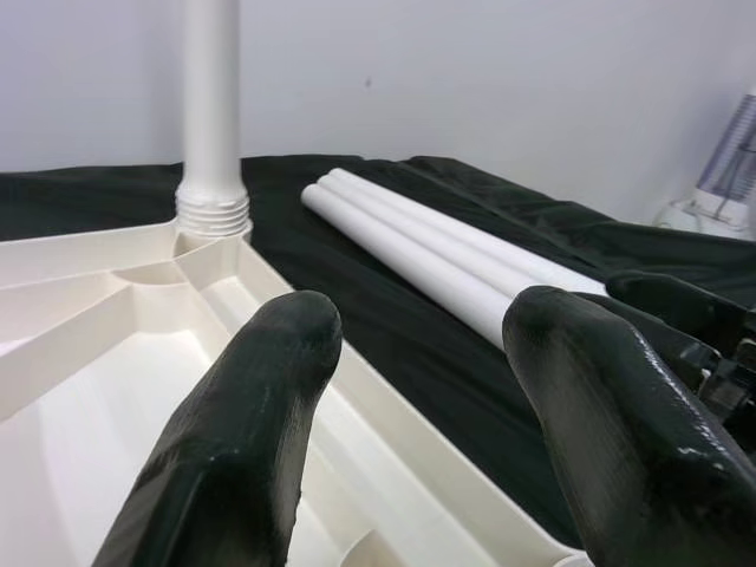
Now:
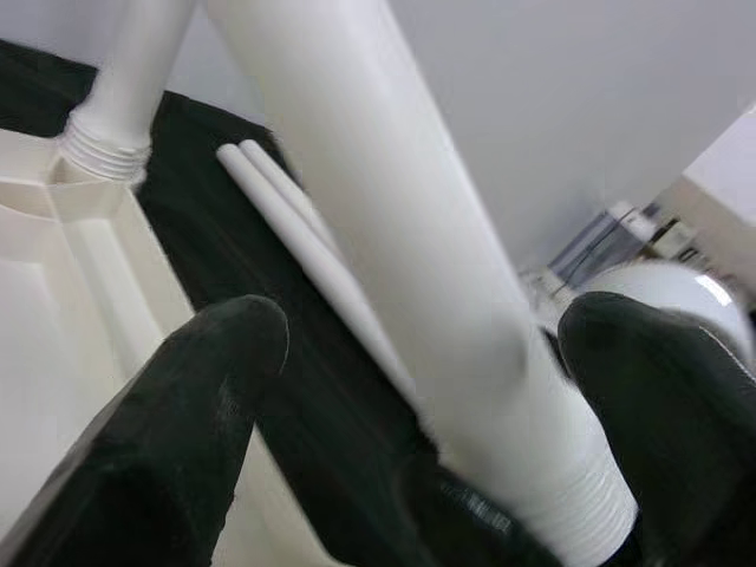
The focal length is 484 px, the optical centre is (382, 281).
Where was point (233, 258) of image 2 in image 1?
[350, 273]
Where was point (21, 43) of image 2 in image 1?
[131, 164]
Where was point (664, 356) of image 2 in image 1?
on the gripper
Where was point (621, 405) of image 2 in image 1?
on the gripper
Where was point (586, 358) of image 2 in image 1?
on the gripper
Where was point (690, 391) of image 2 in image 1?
on the gripper
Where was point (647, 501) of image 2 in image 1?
on the gripper
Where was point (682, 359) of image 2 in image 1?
on the gripper
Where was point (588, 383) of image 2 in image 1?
on the gripper
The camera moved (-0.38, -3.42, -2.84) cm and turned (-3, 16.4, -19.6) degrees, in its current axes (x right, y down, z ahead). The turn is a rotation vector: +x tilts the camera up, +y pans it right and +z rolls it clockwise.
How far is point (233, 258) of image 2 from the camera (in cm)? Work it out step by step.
Same point in image 1: (350, 273)
Lens distortion: small
Corrected for the turn = (350, 273) rotated by (3, -16.4, 19.6) degrees = (216, 211)
Parallax in y = 211 - 258 = -47 px
Pixels from centre = 211 - 281 = -70 px
Depth = (focal length * move down - pixels from centre * move ahead) / parallax = (484 * (-3.42) - (-70) * (-2.84)) / (-47) = (-1655.28 - 198.8) / (-47) = -1854.08 / (-47) = 39.4 cm
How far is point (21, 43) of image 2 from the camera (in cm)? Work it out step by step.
Same point in image 1: (131, 164)
Lens distortion: small
Corrected for the turn = (131, 164) rotated by (3, -16.4, 19.6) degrees = (-9, -14)
Parallax in y = -14 - 43 = -57 px
Pixels from centre = -14 - 281 = -295 px
Depth = (focal length * move down - pixels from centre * move ahead) / parallax = (484 * (-3.42) - (-295) * (-2.84)) / (-57) = (-1655.28 - 837.8) / (-57) = -2493.08 / (-57) = 43.7 cm
